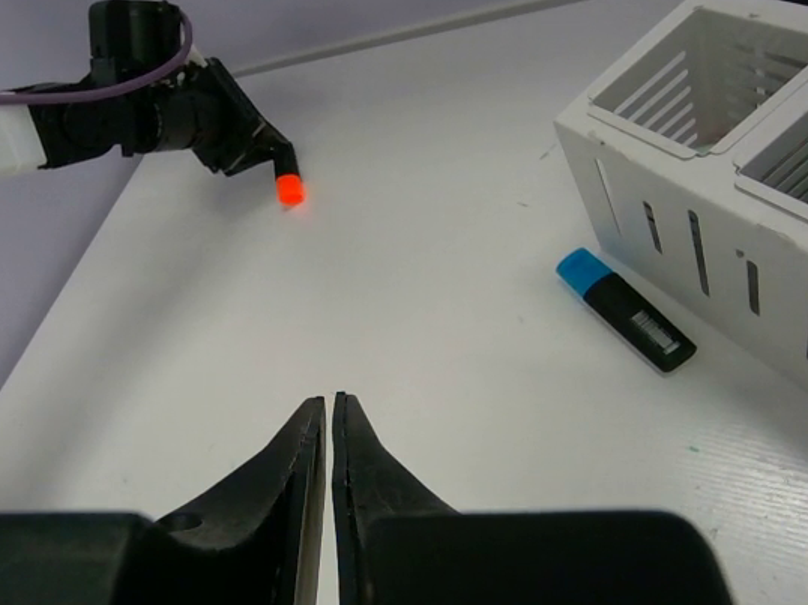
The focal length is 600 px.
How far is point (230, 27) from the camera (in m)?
0.842
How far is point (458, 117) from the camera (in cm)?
55.9
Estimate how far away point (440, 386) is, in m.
0.428
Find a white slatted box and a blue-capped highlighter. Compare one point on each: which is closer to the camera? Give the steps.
White slatted box: pixel (673, 153), depth ≈ 26.8 cm
Blue-capped highlighter: pixel (604, 288), depth ≈ 38.0 cm
Depths: 26.8 < 38.0
Answer: white slatted box
